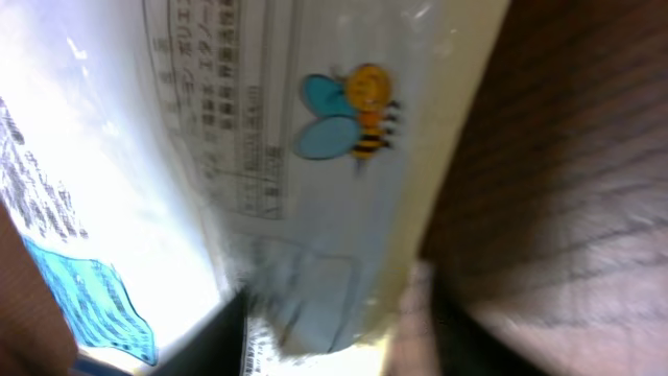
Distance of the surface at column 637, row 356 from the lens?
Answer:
About 0.080 metres from the camera.
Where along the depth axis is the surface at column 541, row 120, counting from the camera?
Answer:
It's roughly 0.068 metres from the lens.
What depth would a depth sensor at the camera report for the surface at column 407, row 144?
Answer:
Approximately 0.072 metres.
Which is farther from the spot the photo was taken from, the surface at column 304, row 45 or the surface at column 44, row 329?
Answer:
It would be the surface at column 44, row 329.
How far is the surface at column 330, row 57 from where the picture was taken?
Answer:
Its depth is about 0.061 metres.
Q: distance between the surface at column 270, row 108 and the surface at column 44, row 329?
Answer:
~0.266 metres
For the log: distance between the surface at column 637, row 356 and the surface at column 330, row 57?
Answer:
That's roughly 0.099 metres.
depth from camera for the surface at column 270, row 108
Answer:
Depth: 0.067 metres.
